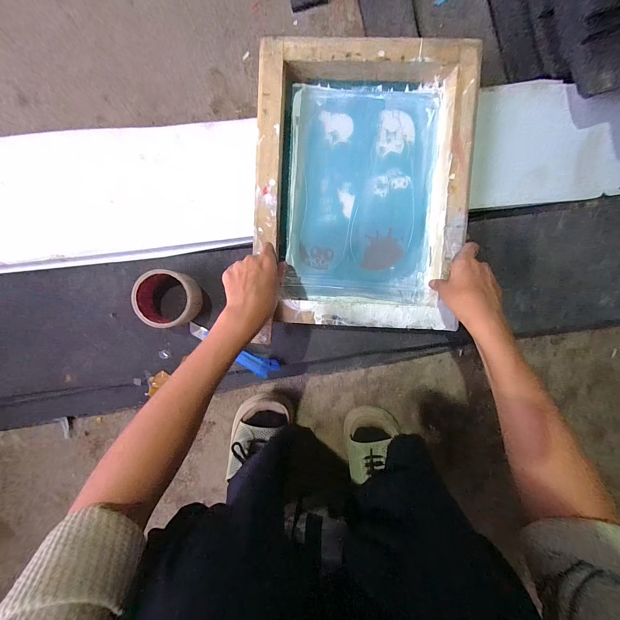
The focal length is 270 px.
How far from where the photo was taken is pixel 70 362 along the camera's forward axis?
1.472 ft

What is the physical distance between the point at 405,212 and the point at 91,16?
654mm

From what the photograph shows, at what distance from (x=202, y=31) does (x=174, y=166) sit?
0.262m

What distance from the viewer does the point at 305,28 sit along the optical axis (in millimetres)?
486

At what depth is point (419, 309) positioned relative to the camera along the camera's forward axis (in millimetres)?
407

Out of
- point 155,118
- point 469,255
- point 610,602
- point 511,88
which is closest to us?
point 610,602

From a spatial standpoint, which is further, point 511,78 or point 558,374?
point 558,374

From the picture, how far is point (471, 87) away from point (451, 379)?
18.44 inches

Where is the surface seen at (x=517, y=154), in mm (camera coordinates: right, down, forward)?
(334, -251, 435)

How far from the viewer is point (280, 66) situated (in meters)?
0.392

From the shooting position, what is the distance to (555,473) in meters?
0.232

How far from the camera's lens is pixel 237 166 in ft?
1.573

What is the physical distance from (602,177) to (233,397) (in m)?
0.739

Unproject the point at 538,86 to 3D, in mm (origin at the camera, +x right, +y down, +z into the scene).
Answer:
(357, -348, 420)

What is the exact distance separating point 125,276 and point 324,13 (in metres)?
0.579

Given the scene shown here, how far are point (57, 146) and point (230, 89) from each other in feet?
0.978

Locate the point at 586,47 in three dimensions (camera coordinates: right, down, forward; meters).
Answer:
(0.380, -0.360, 0.369)

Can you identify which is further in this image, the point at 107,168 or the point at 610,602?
the point at 107,168

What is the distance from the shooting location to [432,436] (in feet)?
1.699

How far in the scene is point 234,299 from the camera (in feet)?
1.021

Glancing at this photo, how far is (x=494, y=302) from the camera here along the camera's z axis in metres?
0.296

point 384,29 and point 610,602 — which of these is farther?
point 384,29

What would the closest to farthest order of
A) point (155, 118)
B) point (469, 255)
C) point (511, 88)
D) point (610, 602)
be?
1. point (610, 602)
2. point (469, 255)
3. point (511, 88)
4. point (155, 118)
